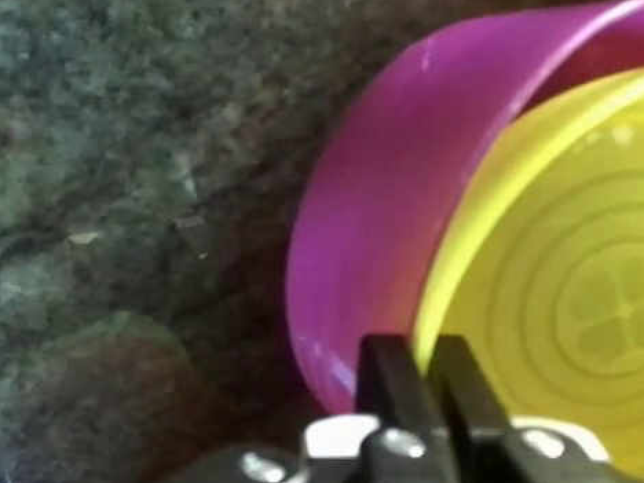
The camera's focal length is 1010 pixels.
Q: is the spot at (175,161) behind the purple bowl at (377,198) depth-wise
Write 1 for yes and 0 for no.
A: 1
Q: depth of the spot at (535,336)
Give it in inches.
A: 8.8 in
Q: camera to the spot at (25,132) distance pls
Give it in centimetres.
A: 21.4 cm
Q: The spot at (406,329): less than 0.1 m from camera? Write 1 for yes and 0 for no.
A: 0
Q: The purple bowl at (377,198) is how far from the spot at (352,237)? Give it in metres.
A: 0.009 m
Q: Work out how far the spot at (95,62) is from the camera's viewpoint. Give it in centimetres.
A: 21.4 cm
